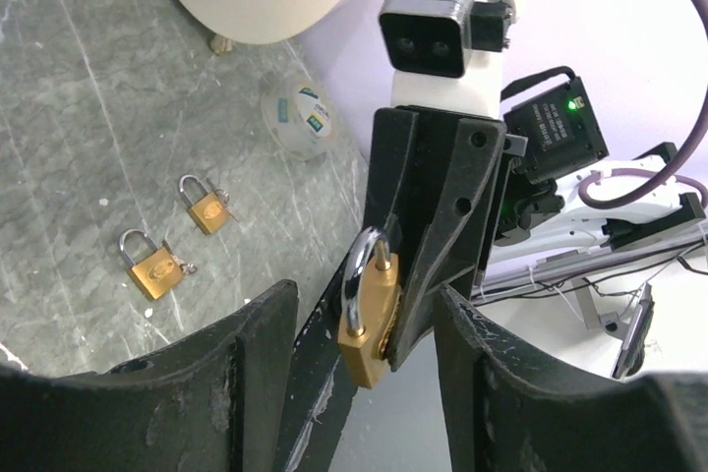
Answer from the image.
Q: Quick one: is the tape roll seen at (295, 116) under 12 centimetres wide? Answer yes or no.
A: yes
Q: distance from camera to the tape roll seen at (295, 116)? Answer in a sentence.
A: I'd say 54.8 centimetres.
